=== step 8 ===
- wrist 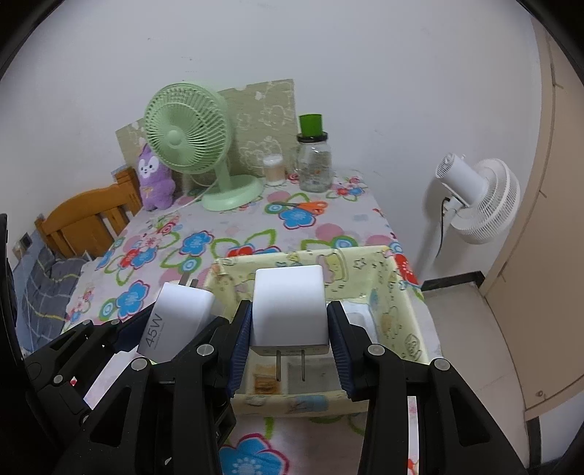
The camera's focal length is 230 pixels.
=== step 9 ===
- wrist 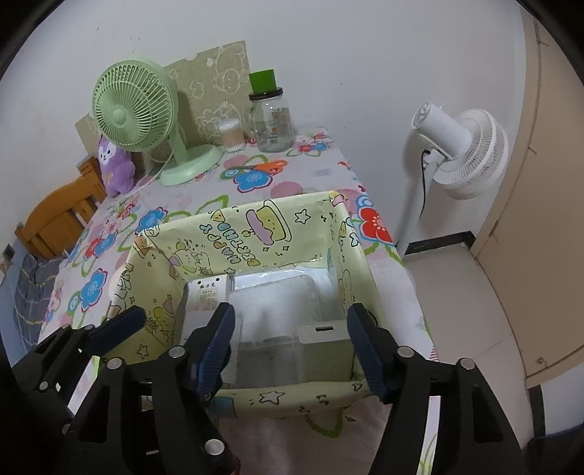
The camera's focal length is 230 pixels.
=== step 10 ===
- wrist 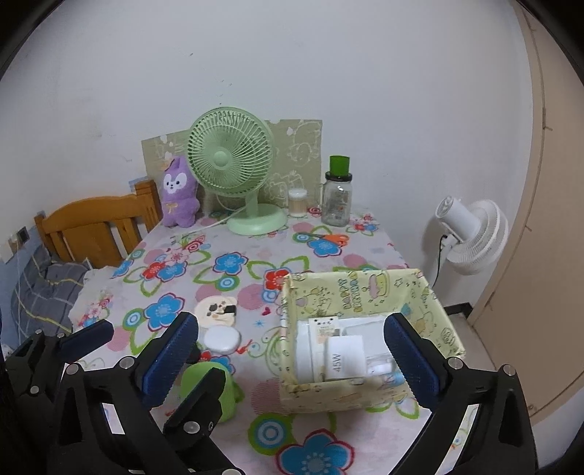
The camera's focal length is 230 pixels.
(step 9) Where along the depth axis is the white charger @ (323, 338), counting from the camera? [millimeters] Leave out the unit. 143
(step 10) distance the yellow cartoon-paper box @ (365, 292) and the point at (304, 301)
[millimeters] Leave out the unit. 87
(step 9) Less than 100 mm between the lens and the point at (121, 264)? No.
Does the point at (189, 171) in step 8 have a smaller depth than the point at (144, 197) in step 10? Yes.
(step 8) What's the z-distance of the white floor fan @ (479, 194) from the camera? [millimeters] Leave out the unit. 457
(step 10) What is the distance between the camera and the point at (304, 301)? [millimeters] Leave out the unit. 305
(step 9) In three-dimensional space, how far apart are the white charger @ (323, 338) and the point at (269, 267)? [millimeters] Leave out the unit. 107
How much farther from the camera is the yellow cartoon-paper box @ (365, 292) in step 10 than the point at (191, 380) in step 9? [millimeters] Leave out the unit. 235
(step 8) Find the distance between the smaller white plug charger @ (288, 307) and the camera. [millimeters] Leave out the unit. 110
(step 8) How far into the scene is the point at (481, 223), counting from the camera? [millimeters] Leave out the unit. 440
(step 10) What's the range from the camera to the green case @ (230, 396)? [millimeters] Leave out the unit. 231
